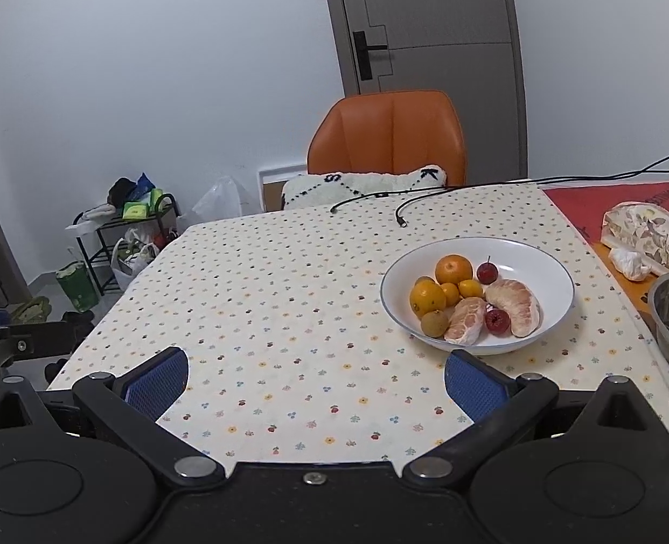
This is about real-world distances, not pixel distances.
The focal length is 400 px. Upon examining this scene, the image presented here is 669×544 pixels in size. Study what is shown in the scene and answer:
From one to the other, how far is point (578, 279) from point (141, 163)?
2.166m

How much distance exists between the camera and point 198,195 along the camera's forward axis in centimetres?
207.3

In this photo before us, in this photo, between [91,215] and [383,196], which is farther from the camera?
[91,215]

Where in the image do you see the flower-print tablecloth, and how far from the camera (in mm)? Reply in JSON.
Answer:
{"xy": [281, 309], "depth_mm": 488}

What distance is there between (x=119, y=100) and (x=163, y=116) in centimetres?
29.6

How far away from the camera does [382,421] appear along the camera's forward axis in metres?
0.318

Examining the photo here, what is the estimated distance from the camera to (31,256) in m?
2.341

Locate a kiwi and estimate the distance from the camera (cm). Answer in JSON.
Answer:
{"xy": [435, 322], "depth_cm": 37.9}

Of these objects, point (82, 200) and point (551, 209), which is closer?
point (551, 209)

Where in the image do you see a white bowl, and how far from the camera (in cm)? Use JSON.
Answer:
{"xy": [540, 260], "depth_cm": 42.2}

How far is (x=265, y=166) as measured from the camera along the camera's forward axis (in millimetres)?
1977

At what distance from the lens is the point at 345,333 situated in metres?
0.429

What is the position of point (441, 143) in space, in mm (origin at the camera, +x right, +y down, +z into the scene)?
(288, -338, 1006)

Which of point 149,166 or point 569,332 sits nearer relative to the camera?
point 569,332

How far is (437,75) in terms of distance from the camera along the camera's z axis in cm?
169.2

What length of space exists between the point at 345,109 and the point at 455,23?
94.3 cm

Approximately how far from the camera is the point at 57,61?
1.681 metres

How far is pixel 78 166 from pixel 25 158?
1.624ft

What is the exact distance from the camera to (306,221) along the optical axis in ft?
2.387

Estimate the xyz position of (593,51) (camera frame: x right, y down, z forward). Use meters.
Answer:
(0.870, -0.712, 0.979)
